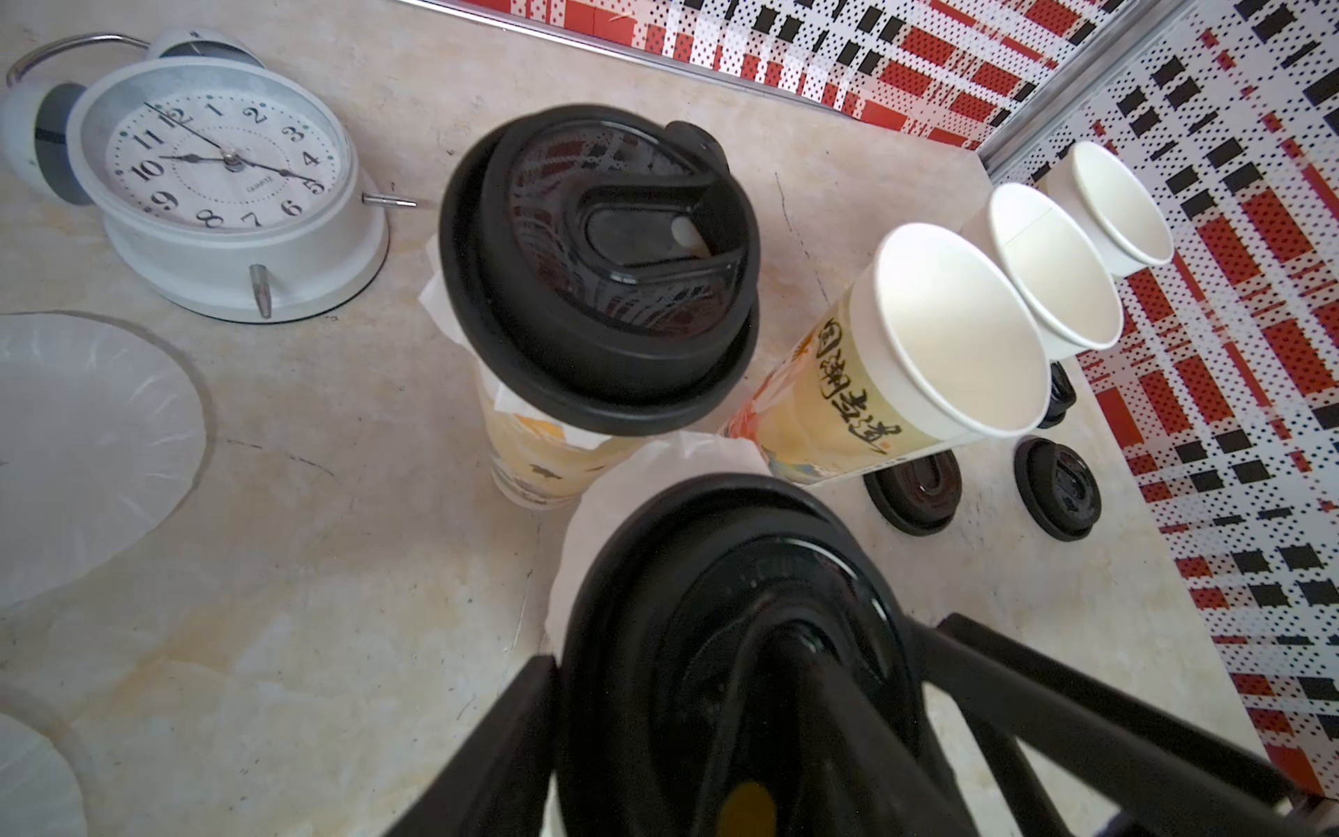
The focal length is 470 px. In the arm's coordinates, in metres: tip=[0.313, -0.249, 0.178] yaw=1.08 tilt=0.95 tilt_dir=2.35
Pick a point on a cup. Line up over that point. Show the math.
Cup: at (932, 399)
Going straight down, the gripper lands at: (677, 679)
Offset right in the picture ≈ 0.094 m
Offset up in the picture ≈ 0.076 m
Picture right, in the arm's axes = (cos(yaw), sin(yaw)) = (cos(1.08), sin(1.08)) = (0.471, 0.882)
Picture up, in the arm's axes = (-sin(yaw), cos(yaw)) = (-0.882, 0.471)
Move = offset right × picture right + offset up × picture up = 0.094 × (0.471, 0.882) + 0.076 × (-0.882, 0.471) = (-0.023, 0.119) m
Target = tip + move = (0.313, -0.249) + (-0.023, 0.119) = (0.290, -0.130) m
Distance to move = √((-0.023)² + 0.119²) = 0.121 m
Already lined up (within 0.02 m)? 0.121 ≥ 0.02, so no
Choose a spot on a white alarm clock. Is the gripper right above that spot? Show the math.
White alarm clock: at (211, 158)
Going straight down, the gripper lands at: (677, 679)
Offset right in the picture ≈ -0.185 m
Offset up in the picture ≈ 0.202 m
Picture right, in the arm's axes = (cos(yaw), sin(yaw)) = (cos(1.08), sin(1.08)) = (0.471, 0.882)
Picture up, in the arm's axes = (-sin(yaw), cos(yaw)) = (-0.882, 0.471)
Move = offset right × picture right + offset up × picture up = -0.185 × (0.471, 0.882) + 0.202 × (-0.882, 0.471) = (-0.265, -0.068) m
Target = tip + move = (0.313, -0.249) + (-0.265, -0.068) = (0.048, -0.317) m
Distance to move = √((-0.265)² + (-0.068)²) = 0.274 m
Lined up (within 0.02 m)? 0.274 ≥ 0.02, so no
